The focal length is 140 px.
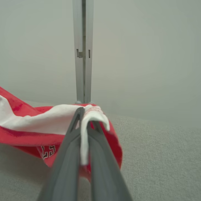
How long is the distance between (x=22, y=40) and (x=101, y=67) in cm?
40.6

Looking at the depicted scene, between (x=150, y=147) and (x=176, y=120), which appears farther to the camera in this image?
(x=176, y=120)

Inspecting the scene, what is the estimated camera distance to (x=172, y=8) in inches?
19.95

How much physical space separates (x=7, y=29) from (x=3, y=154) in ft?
2.085

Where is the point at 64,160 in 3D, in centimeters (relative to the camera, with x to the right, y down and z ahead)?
(-1.6, 2.7, 5.9)

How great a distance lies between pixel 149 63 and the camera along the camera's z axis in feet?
1.958

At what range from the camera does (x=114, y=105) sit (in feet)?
2.339

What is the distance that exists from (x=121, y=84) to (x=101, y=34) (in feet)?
0.776

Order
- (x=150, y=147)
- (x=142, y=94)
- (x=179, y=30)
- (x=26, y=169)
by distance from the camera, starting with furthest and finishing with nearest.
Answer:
1. (x=142, y=94)
2. (x=179, y=30)
3. (x=150, y=147)
4. (x=26, y=169)

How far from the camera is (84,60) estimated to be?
632 millimetres

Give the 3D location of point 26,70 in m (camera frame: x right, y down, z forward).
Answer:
(-0.396, -0.161, 0.693)

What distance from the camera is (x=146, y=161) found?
0.265 m

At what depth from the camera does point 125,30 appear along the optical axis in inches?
21.81

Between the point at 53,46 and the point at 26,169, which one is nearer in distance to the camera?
the point at 26,169

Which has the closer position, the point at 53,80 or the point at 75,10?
the point at 75,10

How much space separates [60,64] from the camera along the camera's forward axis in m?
0.651

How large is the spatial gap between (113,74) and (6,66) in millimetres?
587

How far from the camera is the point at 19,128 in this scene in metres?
0.134

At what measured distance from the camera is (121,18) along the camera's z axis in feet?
1.766

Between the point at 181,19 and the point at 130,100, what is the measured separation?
361mm

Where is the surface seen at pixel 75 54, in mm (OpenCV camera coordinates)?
(-114, -213, 621)

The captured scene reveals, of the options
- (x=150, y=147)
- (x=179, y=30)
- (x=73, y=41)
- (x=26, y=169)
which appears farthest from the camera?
(x=73, y=41)

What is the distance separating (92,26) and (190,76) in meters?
0.440
